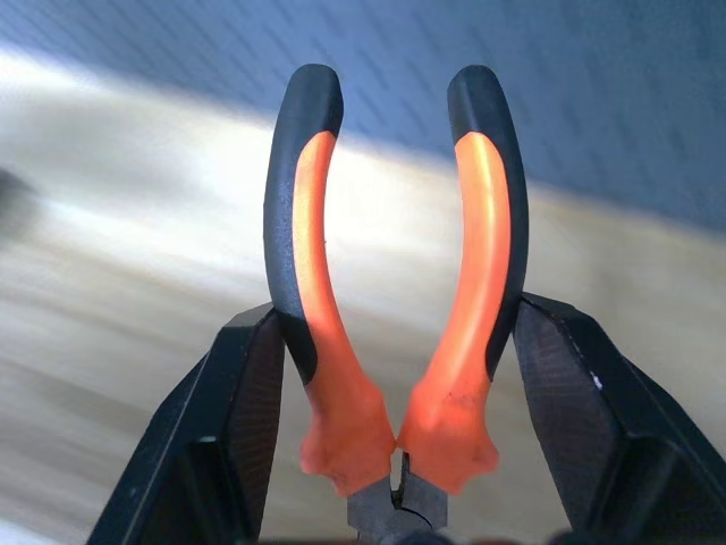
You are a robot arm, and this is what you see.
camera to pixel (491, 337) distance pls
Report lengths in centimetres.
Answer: 8.9 cm.
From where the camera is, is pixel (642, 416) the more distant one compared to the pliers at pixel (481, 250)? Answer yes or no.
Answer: No.
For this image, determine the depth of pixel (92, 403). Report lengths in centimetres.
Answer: 20.1 cm.
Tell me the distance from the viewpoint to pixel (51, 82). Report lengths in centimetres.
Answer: 29.2 cm.
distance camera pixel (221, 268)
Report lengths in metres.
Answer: 0.232 m.
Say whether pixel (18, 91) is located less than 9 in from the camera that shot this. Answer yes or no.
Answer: No.
